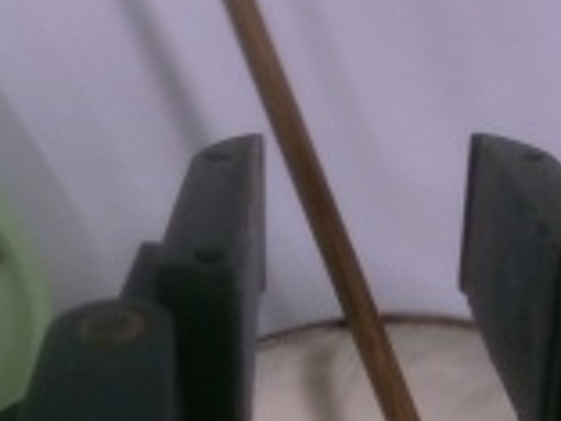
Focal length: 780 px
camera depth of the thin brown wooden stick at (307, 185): 15 cm
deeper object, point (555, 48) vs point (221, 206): Point (555, 48)
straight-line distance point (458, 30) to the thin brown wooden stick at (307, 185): 5 cm
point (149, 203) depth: 15 cm
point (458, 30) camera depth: 16 cm
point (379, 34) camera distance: 16 cm
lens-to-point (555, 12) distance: 17 cm
